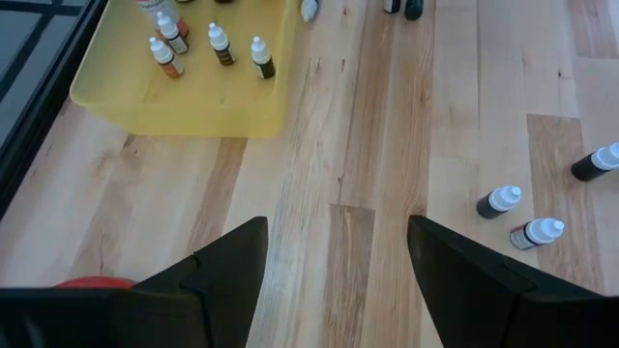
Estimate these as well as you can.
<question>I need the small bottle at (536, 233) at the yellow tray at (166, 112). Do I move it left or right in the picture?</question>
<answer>left</answer>
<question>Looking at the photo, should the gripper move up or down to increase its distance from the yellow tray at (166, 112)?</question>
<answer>down</answer>
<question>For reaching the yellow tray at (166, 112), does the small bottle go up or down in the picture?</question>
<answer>up</answer>
